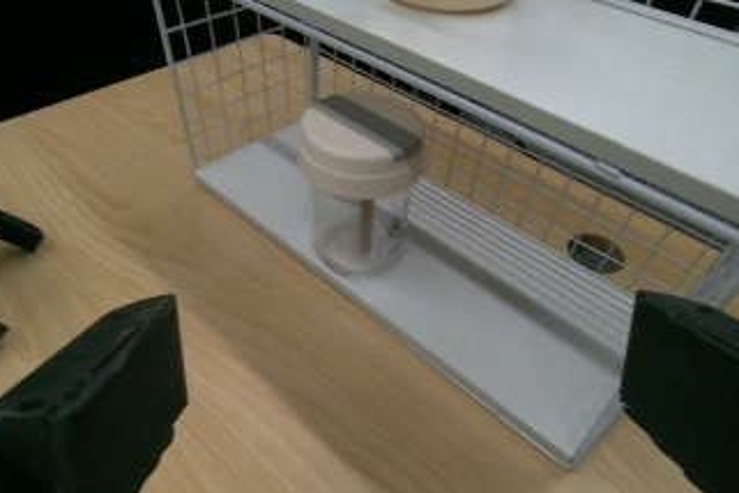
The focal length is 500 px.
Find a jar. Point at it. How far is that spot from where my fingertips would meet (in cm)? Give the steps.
Where the fingertips would meet: pixel (400, 305), depth: about 11.2 cm
Jar: pixel (360, 155), depth: about 29.2 cm
Ahead = object depth - fingertip depth = 29.2 - 11.2 = 18.0 cm
Right of the fingertips: about -0.9 cm
Down from the fingertips: about -7.7 cm
Straight-line distance = sqrt(ahead^2 + right^2 + down^2) = sqrt(18.0^2 + (-0.9)^2 + (-7.7)^2) = 19.6 cm
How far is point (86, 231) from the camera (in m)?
0.428
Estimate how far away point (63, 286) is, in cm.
38.6
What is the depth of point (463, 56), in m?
0.227
